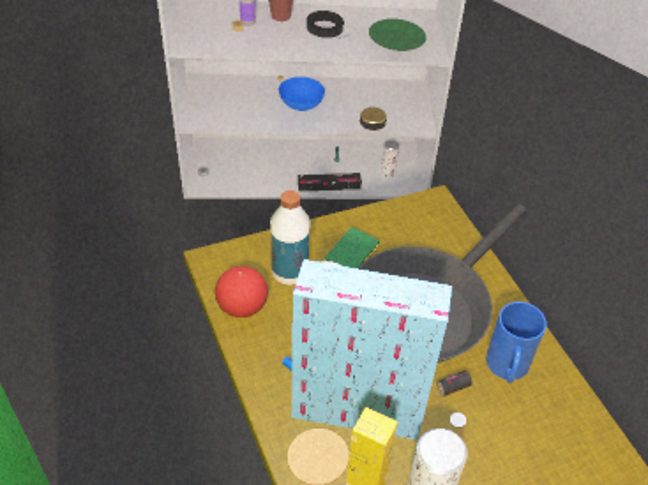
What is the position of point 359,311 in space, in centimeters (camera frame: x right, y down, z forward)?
(4.4, 8.4, 94.1)

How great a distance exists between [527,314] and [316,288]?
0.411 meters

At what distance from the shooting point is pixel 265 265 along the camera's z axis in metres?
1.357

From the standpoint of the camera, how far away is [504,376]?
3.956 ft

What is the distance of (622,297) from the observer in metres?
2.401

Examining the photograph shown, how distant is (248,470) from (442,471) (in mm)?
1099

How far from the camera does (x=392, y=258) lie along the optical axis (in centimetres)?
133.5

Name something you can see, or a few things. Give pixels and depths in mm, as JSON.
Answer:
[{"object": "mug", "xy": [512, 348], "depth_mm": 1151}, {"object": "box", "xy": [364, 344], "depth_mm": 989}, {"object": "sponge", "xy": [354, 249], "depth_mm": 1352}, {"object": "coaster", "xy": [318, 457], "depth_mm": 1109}]

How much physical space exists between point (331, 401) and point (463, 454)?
0.210 metres

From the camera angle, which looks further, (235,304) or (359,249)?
(359,249)

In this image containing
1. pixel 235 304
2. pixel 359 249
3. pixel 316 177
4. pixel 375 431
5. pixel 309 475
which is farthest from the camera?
pixel 316 177

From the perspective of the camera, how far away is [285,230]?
1.238m

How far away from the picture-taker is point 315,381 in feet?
3.521

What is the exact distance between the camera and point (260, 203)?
262.8 centimetres

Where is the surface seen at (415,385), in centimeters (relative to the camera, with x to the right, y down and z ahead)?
(12.3, 19.3, 103.2)

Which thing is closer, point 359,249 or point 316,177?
point 359,249

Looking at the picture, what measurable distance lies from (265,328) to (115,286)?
1.218m

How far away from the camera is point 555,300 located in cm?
238.2
